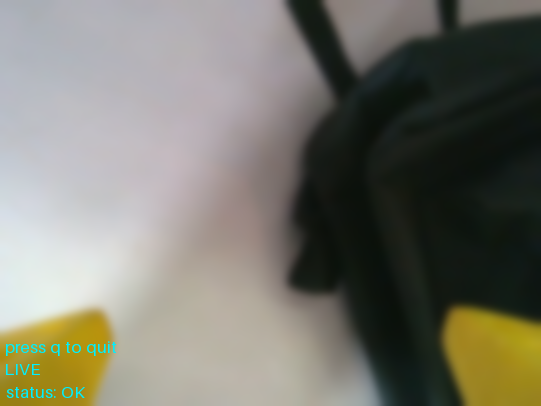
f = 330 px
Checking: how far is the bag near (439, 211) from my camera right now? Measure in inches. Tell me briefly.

About 6.4 inches.

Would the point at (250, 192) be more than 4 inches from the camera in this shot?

Yep

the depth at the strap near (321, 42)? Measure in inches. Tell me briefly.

Around 8.2 inches.

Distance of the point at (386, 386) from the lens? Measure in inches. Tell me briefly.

Its depth is about 7.5 inches.

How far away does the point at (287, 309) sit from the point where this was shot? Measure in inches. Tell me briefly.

It's 7.5 inches away.

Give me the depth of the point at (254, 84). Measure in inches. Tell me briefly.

Looks like 7.3 inches.

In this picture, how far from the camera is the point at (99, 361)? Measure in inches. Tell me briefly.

The depth is 3.5 inches.

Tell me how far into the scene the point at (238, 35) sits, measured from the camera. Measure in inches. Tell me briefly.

Depth: 7.2 inches.

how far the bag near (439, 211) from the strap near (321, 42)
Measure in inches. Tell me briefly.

Best guess: 4.9 inches.

